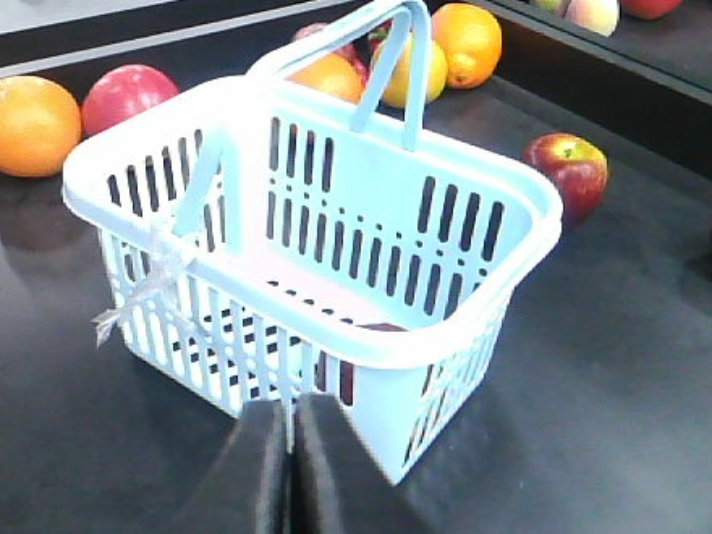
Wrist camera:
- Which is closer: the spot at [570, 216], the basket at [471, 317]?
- The basket at [471, 317].
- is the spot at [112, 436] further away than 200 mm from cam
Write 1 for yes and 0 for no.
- 1
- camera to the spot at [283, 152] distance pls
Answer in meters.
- Approximately 0.598 m.
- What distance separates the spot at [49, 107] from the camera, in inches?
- Approximately 27.6 in.
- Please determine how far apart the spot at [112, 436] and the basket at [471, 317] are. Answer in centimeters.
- Approximately 25.4 cm.
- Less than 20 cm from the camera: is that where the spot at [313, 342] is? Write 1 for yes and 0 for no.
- 0
